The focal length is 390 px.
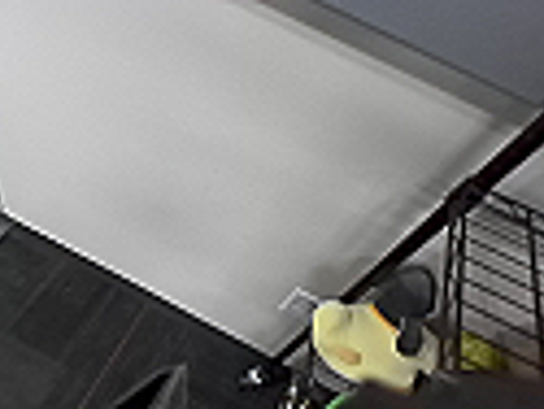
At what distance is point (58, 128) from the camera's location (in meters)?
0.770

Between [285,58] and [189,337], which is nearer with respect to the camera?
[285,58]

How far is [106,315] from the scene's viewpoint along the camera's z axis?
47.33 inches

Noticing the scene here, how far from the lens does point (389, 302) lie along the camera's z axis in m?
0.685

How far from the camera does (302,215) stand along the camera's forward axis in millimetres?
712

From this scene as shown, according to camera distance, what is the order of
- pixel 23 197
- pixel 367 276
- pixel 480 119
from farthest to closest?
pixel 23 197 → pixel 367 276 → pixel 480 119

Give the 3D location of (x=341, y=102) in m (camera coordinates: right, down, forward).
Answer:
(0.090, -0.134, 0.527)

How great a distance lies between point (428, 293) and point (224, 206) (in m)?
0.395

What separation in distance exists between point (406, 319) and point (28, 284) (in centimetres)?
112.7

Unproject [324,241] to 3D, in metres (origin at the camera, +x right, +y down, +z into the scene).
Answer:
(0.098, 0.071, 0.751)

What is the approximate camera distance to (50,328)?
112.0cm

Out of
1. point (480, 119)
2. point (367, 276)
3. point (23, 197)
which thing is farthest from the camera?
point (23, 197)

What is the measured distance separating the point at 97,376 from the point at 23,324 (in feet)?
0.912

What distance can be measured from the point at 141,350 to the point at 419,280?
2.921 ft

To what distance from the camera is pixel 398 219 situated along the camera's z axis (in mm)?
650

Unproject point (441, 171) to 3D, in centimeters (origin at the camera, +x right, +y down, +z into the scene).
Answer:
(23.1, -4.4, 55.9)

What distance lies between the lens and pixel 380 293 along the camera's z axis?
701 mm

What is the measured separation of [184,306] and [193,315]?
0.106 m

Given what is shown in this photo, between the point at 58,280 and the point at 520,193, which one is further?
the point at 58,280

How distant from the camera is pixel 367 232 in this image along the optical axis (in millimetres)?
693

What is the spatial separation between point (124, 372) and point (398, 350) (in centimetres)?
84.6

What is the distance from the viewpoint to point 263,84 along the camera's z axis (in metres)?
0.544

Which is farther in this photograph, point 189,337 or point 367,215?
point 189,337
